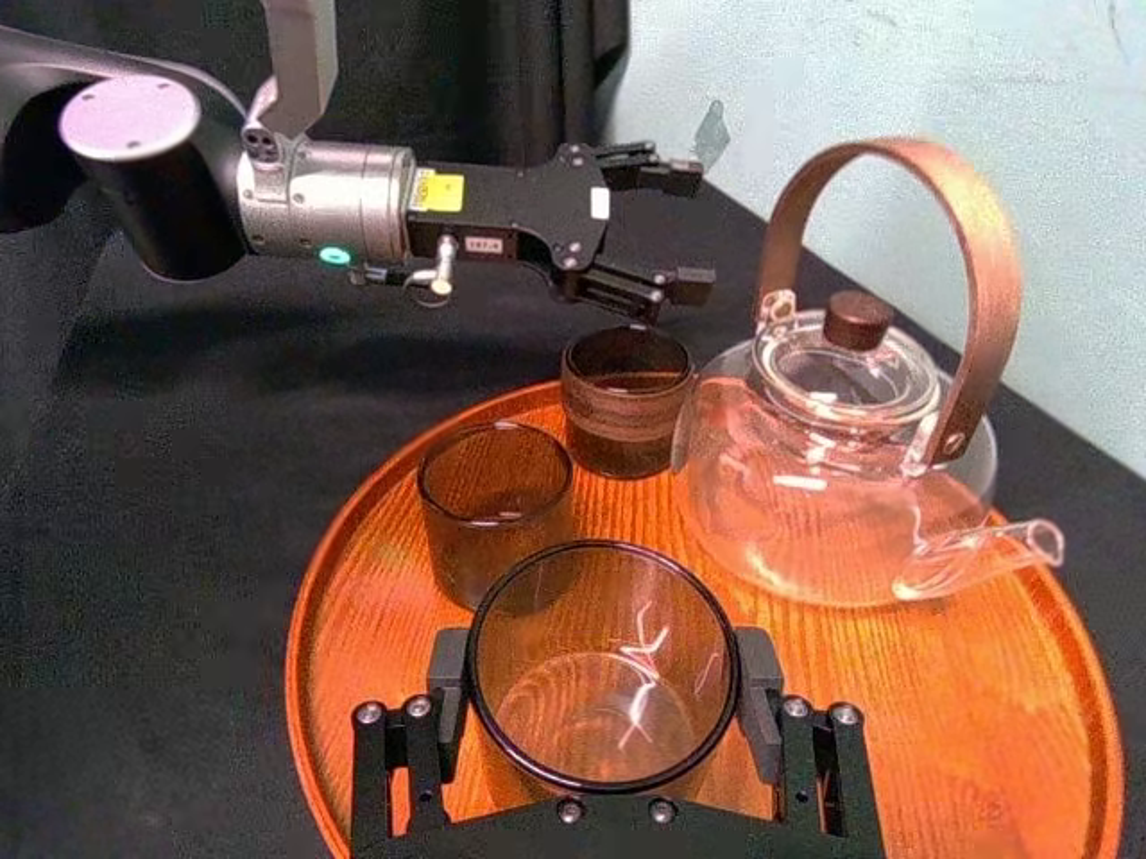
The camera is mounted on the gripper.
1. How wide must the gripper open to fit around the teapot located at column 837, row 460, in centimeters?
14.0 centimeters
